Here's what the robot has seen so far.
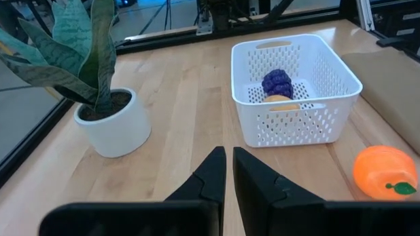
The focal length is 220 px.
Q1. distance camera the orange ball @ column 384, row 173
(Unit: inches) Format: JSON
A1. {"value_in": 8.2}

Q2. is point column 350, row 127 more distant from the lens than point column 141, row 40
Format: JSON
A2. {"value": false}

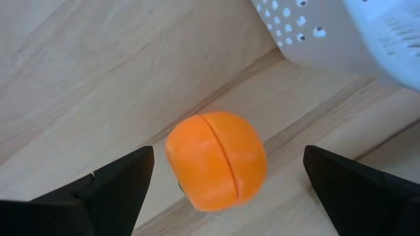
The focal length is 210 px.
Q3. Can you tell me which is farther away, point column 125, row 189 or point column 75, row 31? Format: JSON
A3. {"value": "point column 75, row 31"}

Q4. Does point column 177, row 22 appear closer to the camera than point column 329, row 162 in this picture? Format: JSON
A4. {"value": false}

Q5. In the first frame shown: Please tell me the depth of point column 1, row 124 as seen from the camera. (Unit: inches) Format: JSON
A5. {"value_in": 83.2}

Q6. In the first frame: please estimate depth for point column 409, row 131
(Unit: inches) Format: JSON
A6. {"value_in": 10.9}

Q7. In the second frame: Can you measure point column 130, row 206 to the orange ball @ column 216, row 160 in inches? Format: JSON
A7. {"value_in": 1.6}

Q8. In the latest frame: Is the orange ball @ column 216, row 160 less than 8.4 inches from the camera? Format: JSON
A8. {"value": true}

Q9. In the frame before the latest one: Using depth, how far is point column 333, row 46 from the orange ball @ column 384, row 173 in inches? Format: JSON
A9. {"value_in": 15.8}

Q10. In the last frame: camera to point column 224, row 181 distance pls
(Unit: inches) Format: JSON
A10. {"value_in": 3.8}

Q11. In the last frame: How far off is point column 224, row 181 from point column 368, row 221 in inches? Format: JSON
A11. {"value_in": 2.1}

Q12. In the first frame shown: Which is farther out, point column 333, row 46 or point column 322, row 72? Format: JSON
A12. {"value": "point column 333, row 46"}

